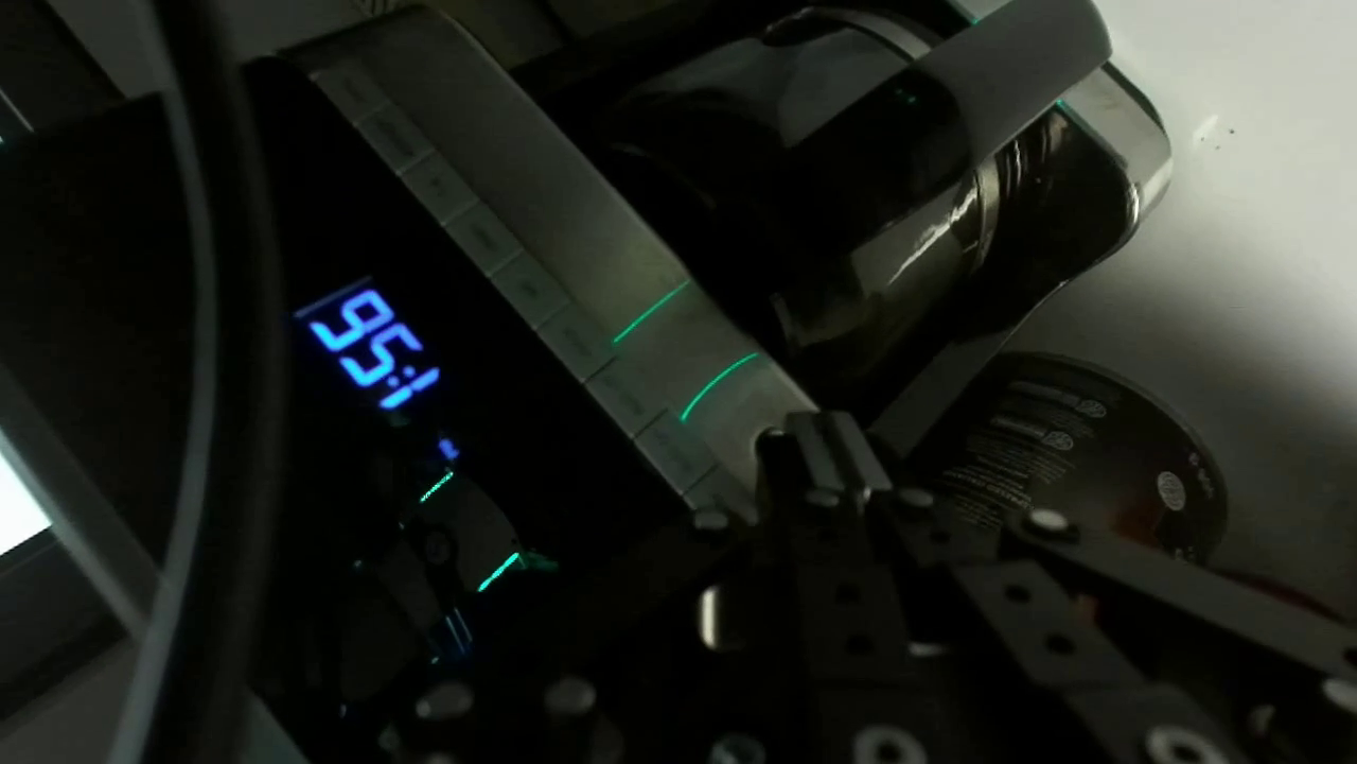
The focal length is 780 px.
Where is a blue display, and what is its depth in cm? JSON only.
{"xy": [365, 316], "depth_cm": 16.3}
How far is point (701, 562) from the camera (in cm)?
11.0
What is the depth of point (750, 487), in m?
0.175
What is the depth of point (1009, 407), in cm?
37.7
